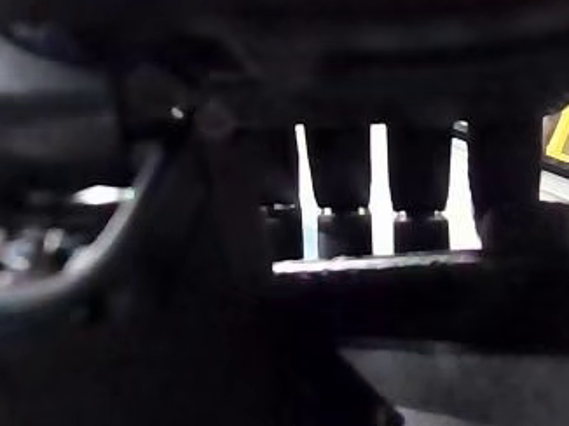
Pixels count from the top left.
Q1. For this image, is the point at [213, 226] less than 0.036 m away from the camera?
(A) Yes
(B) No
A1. (B)

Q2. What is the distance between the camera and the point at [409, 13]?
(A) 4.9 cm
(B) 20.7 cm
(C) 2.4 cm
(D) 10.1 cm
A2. (A)

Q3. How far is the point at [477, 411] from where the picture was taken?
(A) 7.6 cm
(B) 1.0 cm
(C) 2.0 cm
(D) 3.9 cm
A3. (A)

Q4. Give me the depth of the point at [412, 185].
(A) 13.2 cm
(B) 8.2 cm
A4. (A)

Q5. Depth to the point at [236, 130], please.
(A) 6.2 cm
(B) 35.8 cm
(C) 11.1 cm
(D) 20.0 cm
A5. (A)

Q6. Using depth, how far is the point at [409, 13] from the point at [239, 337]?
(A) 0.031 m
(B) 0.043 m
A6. (B)

